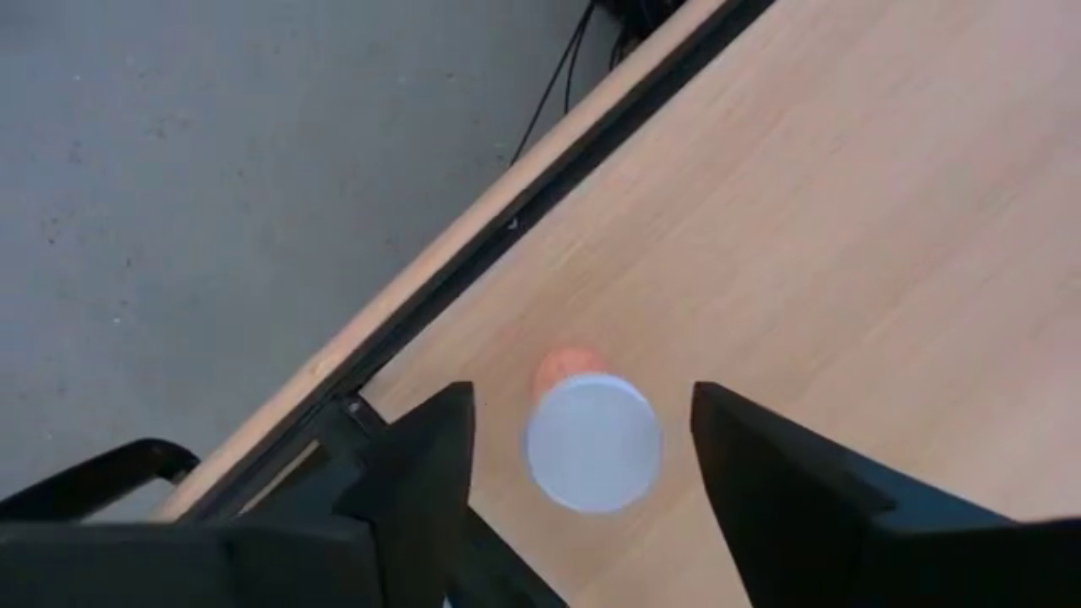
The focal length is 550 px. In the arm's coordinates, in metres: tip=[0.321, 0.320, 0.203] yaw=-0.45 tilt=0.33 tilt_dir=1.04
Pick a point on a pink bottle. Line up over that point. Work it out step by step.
Pink bottle: at (590, 434)
Going straight down, the gripper lands at: (595, 404)
Gap right in the picture ≈ -0.001 m
Gap up in the picture ≈ -0.004 m
Picture right, in the arm's axes = (cos(yaw), sin(yaw)) = (cos(-0.45), sin(-0.45)) = (0.900, -0.435)
Picture up, in the arm's axes = (-sin(yaw), cos(yaw)) = (0.435, 0.900)
Move = gap right × picture right + gap up × picture up = -0.001 × (0.900, -0.435) + (-0.004) × (0.435, 0.900) = (-0.003, -0.003) m
Target = tip + move = (0.321, 0.320) + (-0.003, -0.003) = (0.318, 0.317) m
Length of the move = √((-0.003)² + (-0.003)²) = 0.004 m
Lined up to begin with (within 0.02 m)? 0.004 < 0.02, so yes
